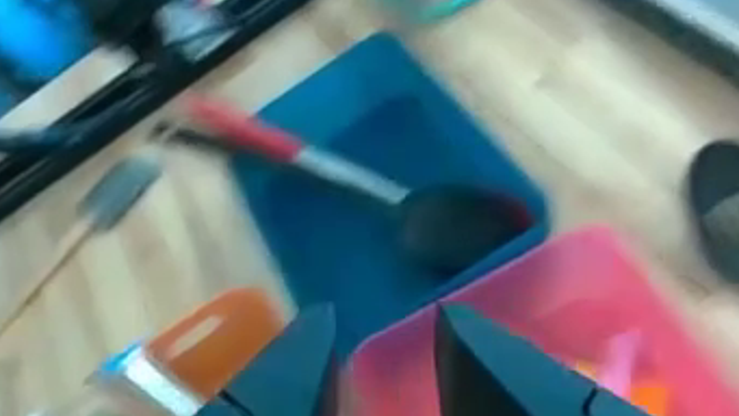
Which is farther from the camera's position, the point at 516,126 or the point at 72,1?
the point at 72,1

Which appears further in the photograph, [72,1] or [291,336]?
[72,1]

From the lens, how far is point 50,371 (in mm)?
631

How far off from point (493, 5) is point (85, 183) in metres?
0.470

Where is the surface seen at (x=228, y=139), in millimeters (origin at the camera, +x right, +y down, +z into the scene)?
(-122, -59, 603)

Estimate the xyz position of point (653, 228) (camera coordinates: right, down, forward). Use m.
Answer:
(0.197, 0.014, 0.502)

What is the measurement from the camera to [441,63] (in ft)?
2.188

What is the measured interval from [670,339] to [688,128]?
17.8 centimetres

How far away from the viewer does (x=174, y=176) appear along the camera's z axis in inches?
28.20

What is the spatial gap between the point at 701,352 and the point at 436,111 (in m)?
0.287

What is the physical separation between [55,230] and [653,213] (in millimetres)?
586

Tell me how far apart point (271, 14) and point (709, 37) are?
44.7 cm

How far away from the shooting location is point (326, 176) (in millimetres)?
574

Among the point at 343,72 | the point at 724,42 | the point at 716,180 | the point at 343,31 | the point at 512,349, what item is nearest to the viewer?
the point at 512,349

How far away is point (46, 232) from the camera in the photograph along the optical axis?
2.435 ft

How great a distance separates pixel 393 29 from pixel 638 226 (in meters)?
0.331

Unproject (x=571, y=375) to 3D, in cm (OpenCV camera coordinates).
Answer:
(2.3, 1.9, 8.1)

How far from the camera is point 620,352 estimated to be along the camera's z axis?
0.457 m

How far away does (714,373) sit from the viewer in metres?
0.401

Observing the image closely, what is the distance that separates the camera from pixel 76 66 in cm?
89.4

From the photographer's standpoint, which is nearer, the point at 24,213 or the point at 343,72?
the point at 343,72

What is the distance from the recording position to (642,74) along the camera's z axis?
0.576 metres

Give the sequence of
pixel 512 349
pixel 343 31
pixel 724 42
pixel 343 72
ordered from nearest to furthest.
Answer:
1. pixel 512 349
2. pixel 724 42
3. pixel 343 72
4. pixel 343 31
